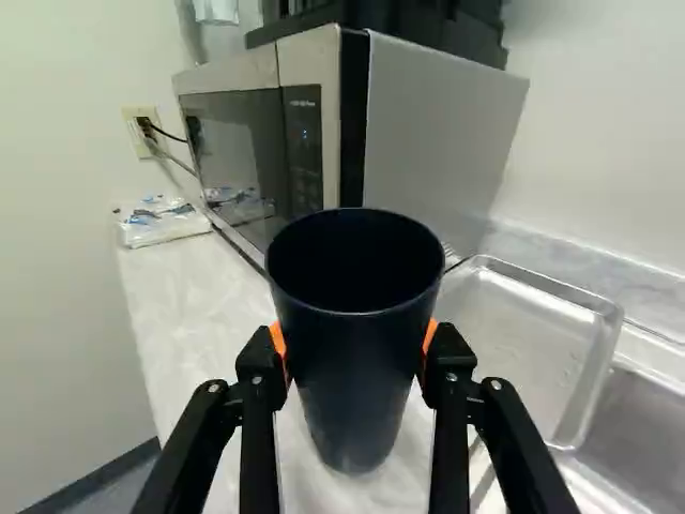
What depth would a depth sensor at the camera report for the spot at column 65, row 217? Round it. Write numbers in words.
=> Twenty-two inches
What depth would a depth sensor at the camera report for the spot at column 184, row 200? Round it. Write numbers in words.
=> Twenty-seven inches
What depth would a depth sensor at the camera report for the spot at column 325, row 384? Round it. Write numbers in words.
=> Five inches
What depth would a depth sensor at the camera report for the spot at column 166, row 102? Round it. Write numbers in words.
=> Twenty-three inches
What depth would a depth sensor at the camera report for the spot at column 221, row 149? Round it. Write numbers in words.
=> Sixteen inches
